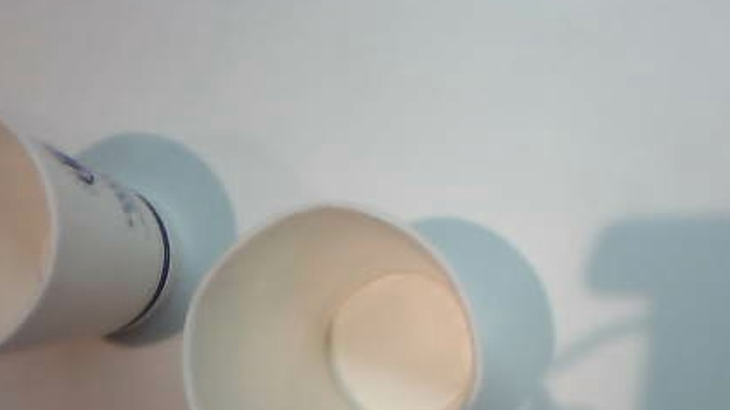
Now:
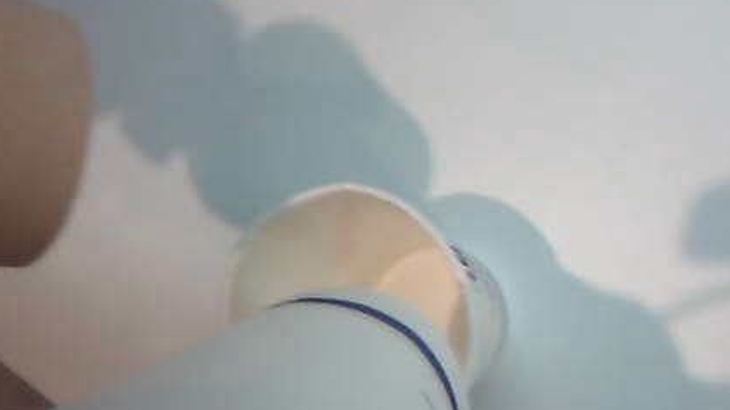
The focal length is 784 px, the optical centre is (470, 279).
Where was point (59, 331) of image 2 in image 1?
out of view
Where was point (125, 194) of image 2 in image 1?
out of view
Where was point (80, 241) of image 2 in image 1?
out of view
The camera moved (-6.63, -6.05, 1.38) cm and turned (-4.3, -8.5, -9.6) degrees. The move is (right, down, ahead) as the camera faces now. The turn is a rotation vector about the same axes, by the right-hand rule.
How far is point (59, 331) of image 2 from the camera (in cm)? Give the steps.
Same point in image 1: out of view, so can't triangulate
Depth by eye ~ 33.6 cm
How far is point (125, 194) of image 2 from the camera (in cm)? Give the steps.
Same point in image 1: out of view, so can't triangulate
Depth by eye ~ 32.9 cm
